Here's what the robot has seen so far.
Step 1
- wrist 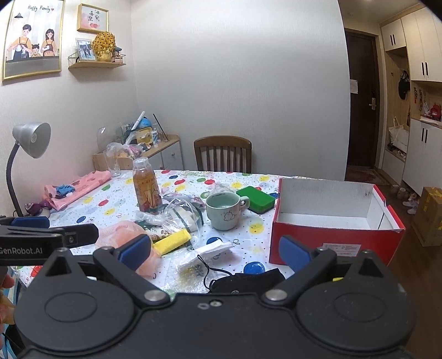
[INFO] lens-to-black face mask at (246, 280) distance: 33.8 centimeters
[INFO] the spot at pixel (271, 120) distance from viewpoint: 130.5 centimeters
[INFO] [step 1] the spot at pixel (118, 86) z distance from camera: 123.5 centimeters
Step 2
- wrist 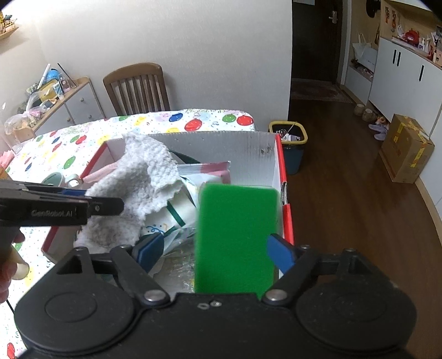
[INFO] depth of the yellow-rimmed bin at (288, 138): 118.1 centimeters
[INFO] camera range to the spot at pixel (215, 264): 14.1 centimeters
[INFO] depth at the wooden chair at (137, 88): 108.6 centimeters
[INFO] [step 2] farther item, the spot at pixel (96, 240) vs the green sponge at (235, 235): The spot at pixel (96, 240)
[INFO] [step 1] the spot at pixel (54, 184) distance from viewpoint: 83.4 centimeters
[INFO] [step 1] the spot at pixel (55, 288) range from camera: 4.9 centimeters
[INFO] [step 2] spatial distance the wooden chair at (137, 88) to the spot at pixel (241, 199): 122.8 centimeters
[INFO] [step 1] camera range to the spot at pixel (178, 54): 124.8 centimeters
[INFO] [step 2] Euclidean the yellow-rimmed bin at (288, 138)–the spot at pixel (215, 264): 118.6 centimeters
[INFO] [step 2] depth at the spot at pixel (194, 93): 113.6 centimeters
